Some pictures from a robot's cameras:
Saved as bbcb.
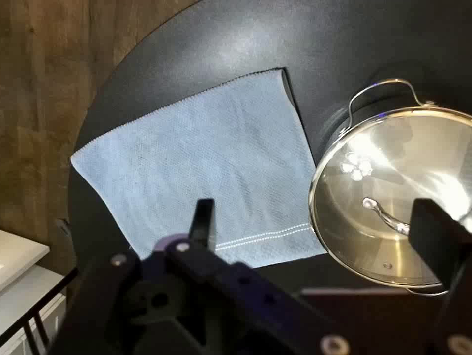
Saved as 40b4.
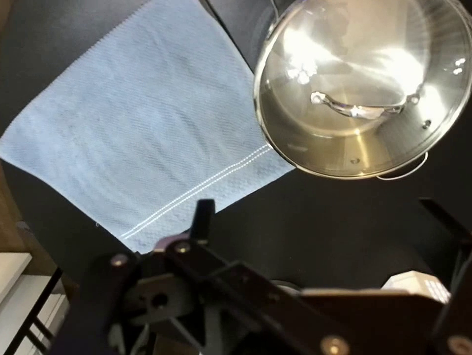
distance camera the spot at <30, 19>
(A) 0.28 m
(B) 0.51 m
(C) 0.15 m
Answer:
(B) 0.51 m
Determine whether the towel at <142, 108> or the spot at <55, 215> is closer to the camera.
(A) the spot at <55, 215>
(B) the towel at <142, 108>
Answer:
(B) the towel at <142, 108>
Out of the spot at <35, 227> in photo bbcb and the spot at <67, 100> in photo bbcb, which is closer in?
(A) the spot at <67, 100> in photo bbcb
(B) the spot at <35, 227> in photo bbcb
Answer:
(A) the spot at <67, 100> in photo bbcb
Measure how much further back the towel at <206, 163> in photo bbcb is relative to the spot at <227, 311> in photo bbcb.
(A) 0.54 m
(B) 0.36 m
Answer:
(A) 0.54 m
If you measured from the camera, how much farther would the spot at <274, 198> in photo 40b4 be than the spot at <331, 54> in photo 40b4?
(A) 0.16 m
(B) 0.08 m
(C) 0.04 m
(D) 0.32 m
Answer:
(A) 0.16 m
